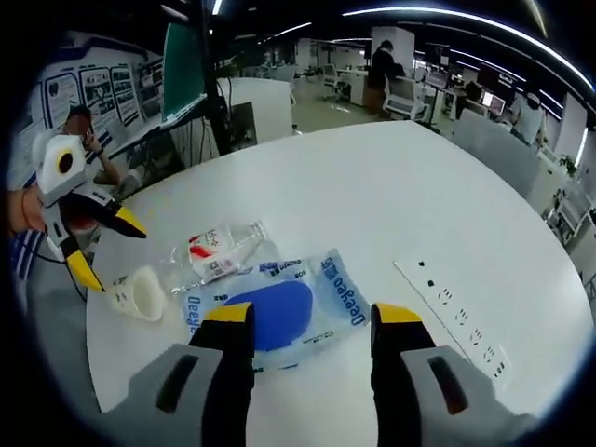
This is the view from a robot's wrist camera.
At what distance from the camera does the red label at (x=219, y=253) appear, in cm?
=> Roughly 20.7 centimeters
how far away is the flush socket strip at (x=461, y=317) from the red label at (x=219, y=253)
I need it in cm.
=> Roughly 32.2 centimeters
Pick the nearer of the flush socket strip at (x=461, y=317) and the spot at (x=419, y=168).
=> The flush socket strip at (x=461, y=317)
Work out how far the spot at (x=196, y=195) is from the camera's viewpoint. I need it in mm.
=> Roughly 364 millimeters
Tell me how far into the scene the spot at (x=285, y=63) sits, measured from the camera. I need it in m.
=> Roughly 3.772 meters
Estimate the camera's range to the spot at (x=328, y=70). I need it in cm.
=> Roughly 363.4 centimeters
